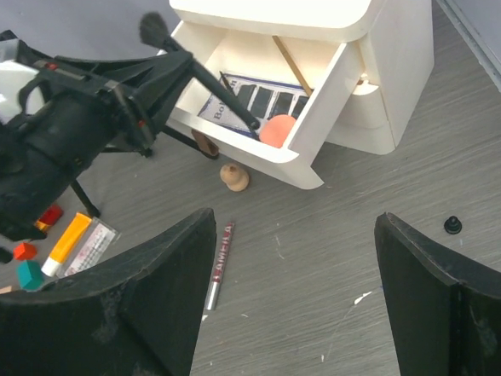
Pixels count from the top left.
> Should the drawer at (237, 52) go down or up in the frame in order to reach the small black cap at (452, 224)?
down
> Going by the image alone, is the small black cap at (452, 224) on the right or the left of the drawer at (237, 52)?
right
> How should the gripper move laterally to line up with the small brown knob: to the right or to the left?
left
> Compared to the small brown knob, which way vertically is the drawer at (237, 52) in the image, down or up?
up
